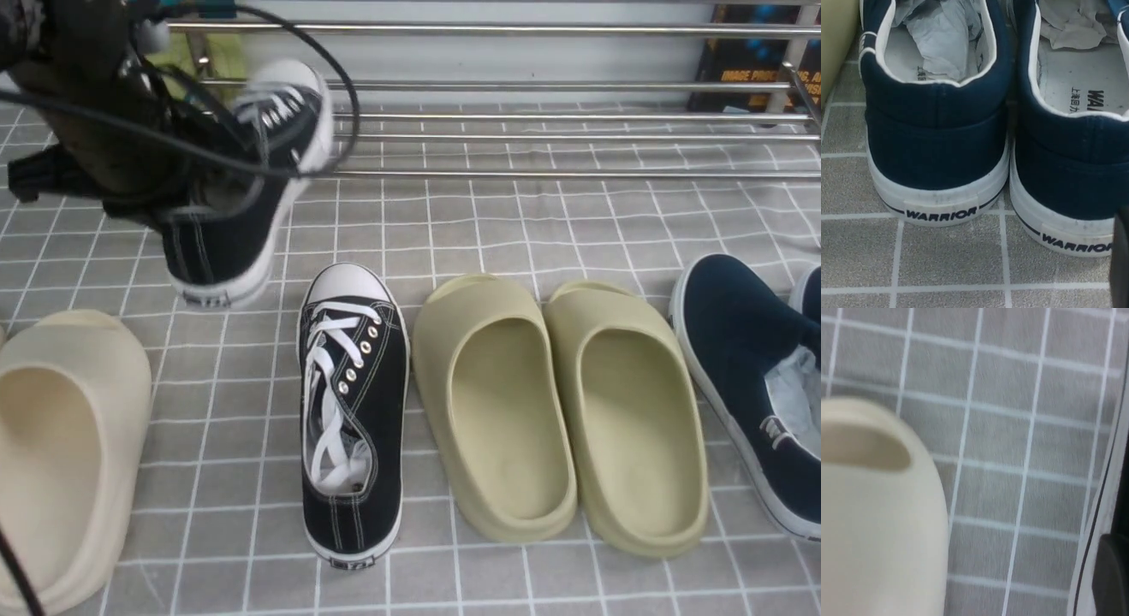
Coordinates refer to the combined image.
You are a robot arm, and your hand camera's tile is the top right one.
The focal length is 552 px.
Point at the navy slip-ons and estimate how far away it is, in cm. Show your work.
Pixel: (936, 134)
Edge pixels: (860, 74), (1012, 59)
Size in pixels = sqrt((1012 - 860)^2 + (74 - 59)^2) = 153 px
Physical size ≈ 6.9 cm
Distance from the camera = focal length * physical size / size in pixels = 552 * 6.9 / 153 = 24.9 cm
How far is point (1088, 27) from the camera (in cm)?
30.7
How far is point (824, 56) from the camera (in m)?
0.301
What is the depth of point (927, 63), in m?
0.284
